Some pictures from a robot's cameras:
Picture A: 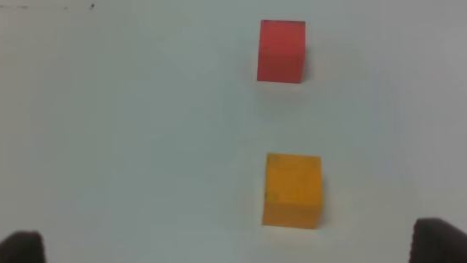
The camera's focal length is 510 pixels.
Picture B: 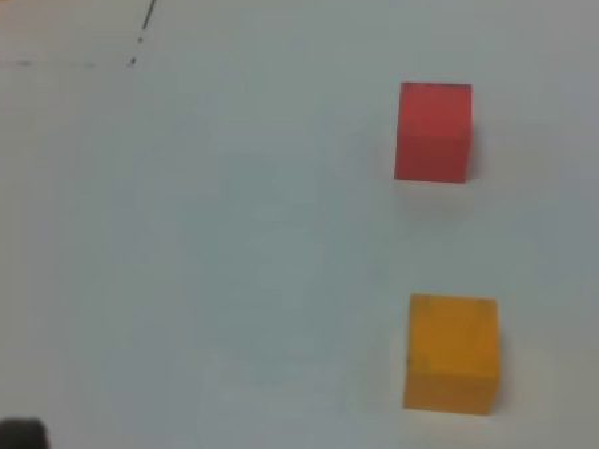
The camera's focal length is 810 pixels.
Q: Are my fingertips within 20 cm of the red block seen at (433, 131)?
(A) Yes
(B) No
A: B
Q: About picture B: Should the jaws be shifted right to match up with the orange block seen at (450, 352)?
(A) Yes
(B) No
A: A
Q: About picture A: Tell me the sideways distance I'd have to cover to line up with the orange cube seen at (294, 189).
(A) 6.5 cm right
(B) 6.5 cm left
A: A
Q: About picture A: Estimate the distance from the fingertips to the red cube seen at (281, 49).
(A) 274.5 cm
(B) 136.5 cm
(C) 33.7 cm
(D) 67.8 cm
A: C
